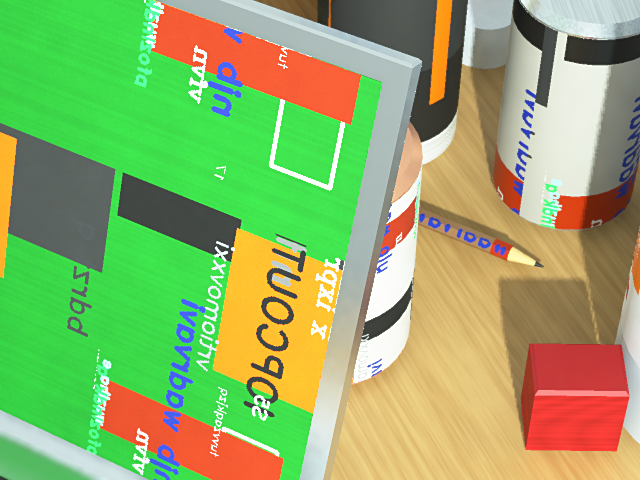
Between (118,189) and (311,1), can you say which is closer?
(118,189)

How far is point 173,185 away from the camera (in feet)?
1.946

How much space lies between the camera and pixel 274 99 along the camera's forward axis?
1.842 feet

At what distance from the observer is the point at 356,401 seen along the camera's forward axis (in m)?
0.704

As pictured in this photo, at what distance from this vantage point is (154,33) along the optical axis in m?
0.573

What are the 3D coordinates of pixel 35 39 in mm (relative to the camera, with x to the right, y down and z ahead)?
(-101, -71, 597)

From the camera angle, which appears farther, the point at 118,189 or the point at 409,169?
the point at 409,169

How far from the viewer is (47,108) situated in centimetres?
60.6

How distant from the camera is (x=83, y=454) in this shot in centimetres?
66.2

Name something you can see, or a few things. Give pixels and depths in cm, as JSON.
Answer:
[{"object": "block", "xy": [574, 397], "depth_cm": 66.1}]

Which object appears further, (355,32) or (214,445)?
(355,32)

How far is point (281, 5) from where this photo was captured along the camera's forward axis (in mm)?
887

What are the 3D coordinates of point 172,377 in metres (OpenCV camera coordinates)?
(-0.055, 0.051, 0.626)

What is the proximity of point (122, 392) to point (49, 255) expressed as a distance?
0.059m

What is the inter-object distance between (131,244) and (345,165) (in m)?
0.098

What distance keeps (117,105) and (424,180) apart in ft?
0.785

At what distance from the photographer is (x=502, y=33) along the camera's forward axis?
83.8 cm

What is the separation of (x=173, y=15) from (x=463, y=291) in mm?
235
